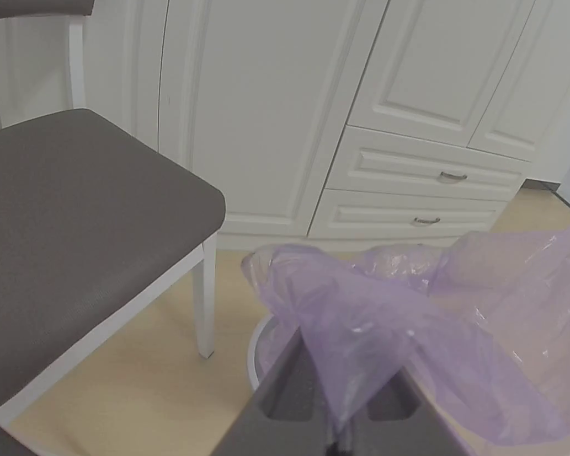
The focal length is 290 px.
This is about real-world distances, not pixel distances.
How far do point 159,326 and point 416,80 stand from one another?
0.815 m

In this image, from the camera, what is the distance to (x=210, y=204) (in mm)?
339

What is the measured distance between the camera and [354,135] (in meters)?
0.624

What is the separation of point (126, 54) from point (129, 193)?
0.323m

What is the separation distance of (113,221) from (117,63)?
0.369m

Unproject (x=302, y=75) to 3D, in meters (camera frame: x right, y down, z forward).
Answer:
(0.027, -0.299, 0.511)

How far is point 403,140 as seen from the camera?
25.55 inches

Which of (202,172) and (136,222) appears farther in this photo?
(202,172)

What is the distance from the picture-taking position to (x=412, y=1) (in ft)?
1.339

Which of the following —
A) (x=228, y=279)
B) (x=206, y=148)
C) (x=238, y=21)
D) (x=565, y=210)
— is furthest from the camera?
(x=565, y=210)

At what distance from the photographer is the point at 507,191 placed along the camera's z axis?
87.0cm

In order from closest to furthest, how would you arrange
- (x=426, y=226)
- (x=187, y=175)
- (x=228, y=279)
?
1. (x=187, y=175)
2. (x=228, y=279)
3. (x=426, y=226)

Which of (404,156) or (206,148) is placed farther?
(404,156)

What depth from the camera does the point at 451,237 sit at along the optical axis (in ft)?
3.283

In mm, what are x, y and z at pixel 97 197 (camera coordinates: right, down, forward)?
(-209, -25, 297)

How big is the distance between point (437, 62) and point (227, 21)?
462 mm

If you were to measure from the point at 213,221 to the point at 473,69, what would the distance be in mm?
675

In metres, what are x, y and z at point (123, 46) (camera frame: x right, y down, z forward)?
(-0.312, -0.311, 0.431)

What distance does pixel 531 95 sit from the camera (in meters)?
0.585

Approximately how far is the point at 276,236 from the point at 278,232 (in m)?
0.021

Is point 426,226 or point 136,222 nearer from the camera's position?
point 136,222

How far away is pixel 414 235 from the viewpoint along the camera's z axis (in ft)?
3.068

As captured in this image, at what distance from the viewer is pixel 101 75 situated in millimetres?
462
